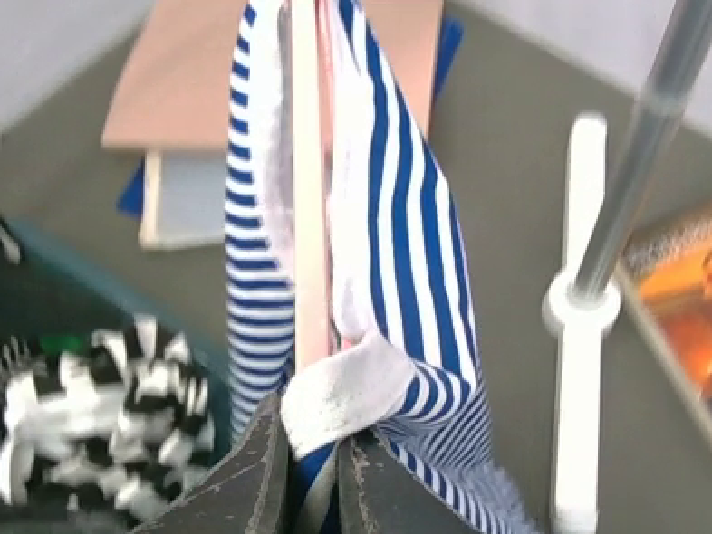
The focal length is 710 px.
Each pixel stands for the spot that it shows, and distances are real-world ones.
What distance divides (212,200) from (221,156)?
0.150 feet

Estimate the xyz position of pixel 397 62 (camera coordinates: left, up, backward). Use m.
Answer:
(-0.040, 0.198, -0.703)

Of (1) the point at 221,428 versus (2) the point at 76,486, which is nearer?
(2) the point at 76,486

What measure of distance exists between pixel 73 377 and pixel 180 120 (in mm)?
305

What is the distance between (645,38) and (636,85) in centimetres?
5.2

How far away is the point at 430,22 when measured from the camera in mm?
739

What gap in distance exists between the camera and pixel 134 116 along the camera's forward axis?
0.687 meters

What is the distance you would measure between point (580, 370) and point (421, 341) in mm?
436

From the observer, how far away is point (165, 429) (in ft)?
1.544

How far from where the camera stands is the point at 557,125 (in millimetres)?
690

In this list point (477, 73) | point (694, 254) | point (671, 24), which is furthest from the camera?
point (477, 73)

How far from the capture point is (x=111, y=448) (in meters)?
0.472

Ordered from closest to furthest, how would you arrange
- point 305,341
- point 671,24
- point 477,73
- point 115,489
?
point 305,341, point 671,24, point 115,489, point 477,73

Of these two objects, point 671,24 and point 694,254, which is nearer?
point 671,24

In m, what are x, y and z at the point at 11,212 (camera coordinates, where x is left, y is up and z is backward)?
(0.330, 0.052, -0.673)

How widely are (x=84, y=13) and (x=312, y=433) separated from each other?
820mm

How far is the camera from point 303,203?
131 mm

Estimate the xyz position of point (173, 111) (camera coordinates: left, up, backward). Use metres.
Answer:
(0.176, 0.149, -0.689)

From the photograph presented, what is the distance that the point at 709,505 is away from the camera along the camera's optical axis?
510 mm

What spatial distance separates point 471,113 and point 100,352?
421 mm

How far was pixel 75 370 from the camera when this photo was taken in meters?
0.467

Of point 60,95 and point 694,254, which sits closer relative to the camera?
point 694,254

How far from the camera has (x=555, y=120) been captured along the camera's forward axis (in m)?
0.693
